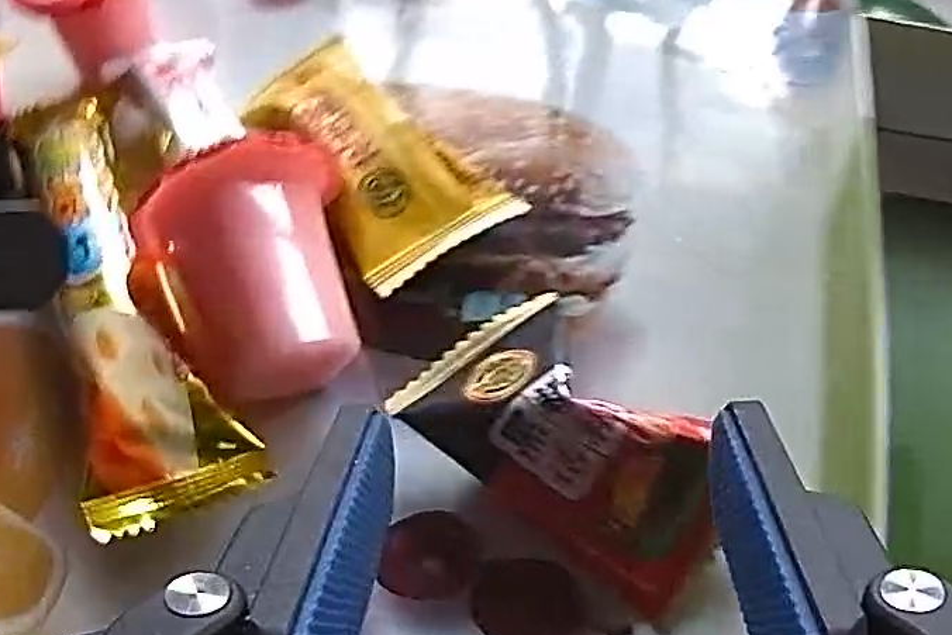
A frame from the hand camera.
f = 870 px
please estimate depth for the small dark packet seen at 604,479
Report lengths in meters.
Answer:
0.141 m
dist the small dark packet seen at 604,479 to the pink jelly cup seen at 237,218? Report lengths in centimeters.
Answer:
8.4 cm
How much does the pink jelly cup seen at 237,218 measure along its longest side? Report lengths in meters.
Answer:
0.051 m
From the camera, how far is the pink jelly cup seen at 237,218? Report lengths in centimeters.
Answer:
15.9 cm
